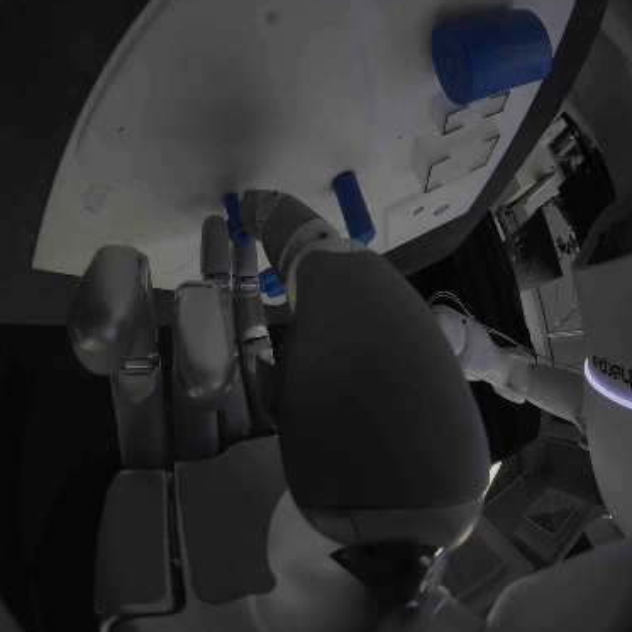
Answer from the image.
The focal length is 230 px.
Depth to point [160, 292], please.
Around 8 in.
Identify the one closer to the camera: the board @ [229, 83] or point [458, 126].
The board @ [229, 83].
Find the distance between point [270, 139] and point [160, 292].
Around 7 in.
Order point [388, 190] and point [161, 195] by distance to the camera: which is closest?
Point [161, 195].
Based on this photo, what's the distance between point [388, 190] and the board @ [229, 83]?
Around 7 in.
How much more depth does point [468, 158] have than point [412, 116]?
Around 1 in.
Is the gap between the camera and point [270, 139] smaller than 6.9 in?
Yes.
